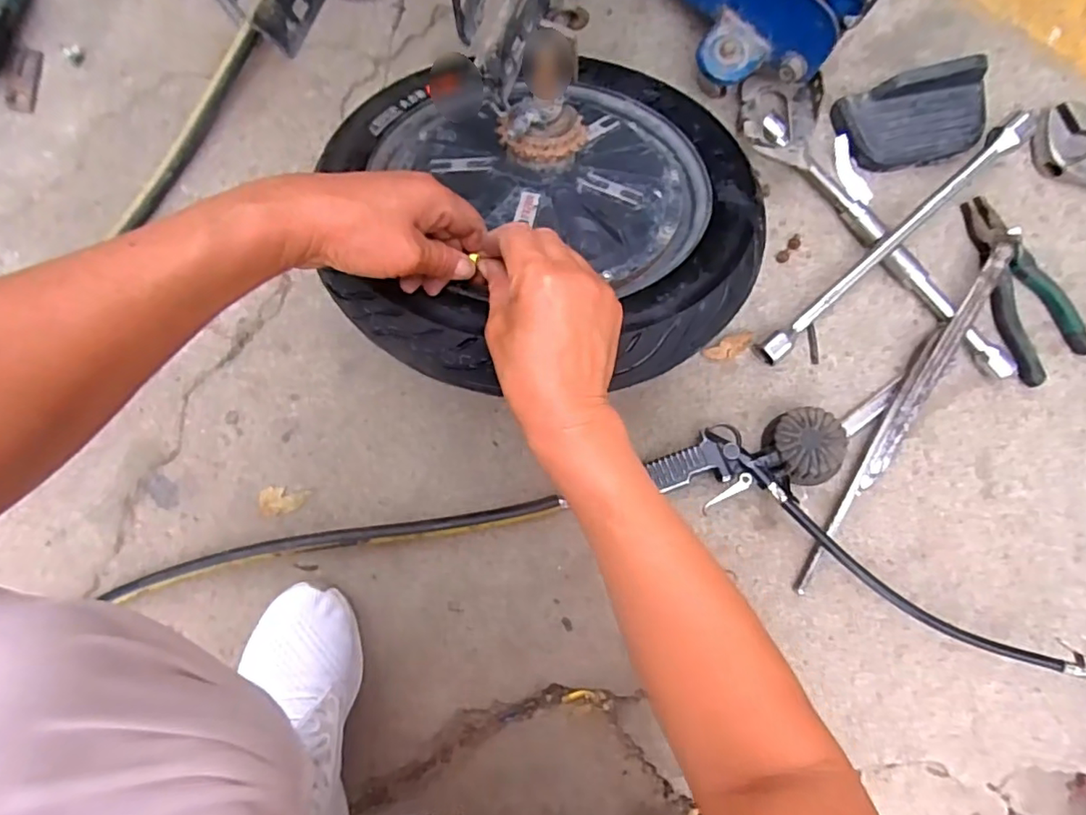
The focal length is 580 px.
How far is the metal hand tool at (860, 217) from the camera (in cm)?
56.5
